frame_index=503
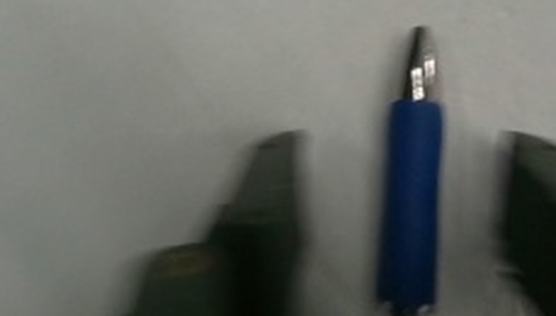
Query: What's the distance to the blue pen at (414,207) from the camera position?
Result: That's 10.2cm.
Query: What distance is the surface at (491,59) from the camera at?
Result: Somewhere near 10.9cm.
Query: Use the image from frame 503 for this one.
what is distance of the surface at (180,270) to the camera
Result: The camera is 6.7cm from the surface at (180,270).
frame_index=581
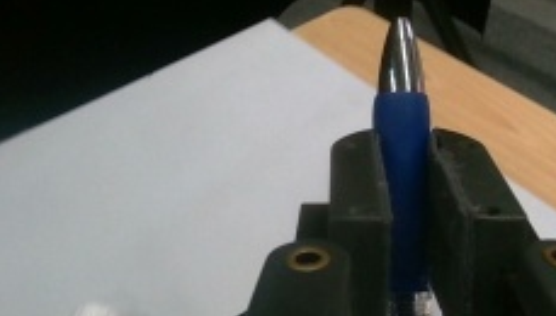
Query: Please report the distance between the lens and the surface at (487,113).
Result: It's about 40.4cm away.
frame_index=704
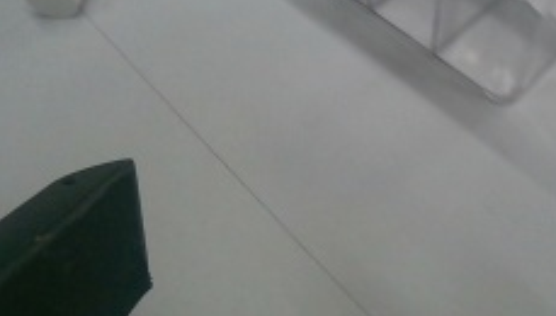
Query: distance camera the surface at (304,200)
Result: It's about 21.7cm away.
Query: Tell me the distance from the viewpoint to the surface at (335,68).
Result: The surface at (335,68) sits about 24.6cm away.
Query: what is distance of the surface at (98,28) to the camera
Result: Its depth is about 28.2cm.
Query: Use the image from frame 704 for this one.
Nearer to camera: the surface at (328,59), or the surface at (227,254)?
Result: The surface at (227,254) is the nearer one.
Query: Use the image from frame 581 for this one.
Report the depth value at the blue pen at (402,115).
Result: The camera is 10.2cm from the blue pen at (402,115).
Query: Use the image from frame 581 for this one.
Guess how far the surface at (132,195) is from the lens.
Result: Somewhere near 36.7cm.
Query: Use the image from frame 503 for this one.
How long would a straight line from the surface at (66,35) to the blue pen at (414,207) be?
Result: Just about 8.5cm.
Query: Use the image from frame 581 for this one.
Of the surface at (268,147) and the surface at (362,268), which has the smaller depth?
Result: The surface at (362,268), I think.
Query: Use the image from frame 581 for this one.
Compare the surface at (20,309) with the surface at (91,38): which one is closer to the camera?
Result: That would be the surface at (20,309).
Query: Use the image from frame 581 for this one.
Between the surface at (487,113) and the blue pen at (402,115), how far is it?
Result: About 33.5cm apart.
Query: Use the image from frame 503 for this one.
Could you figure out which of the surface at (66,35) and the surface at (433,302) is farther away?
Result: The more distant is the surface at (66,35).
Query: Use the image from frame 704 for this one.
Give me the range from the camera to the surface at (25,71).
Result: 27.5cm.
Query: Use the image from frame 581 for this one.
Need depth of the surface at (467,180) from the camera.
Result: 8.3cm from the camera.
